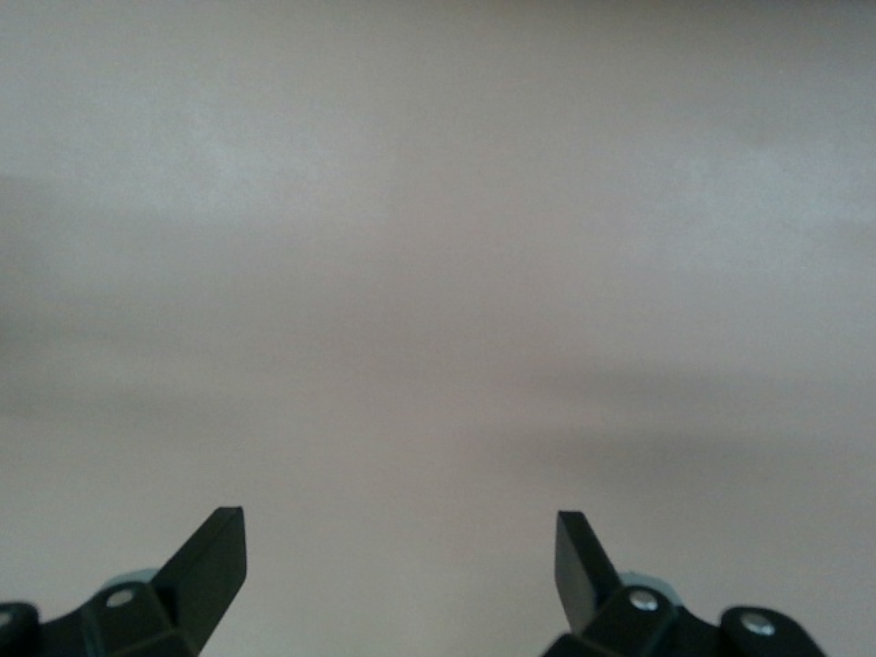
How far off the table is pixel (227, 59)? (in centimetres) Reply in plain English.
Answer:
Relative to the table, the height of pixel (227, 59) is 0.0 centimetres.
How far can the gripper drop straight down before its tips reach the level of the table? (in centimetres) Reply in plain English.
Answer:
To bring its tips level with the table, the hand must descend 39.2 centimetres.
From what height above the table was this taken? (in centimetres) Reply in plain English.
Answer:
The camera is 54.6 centimetres above the table.
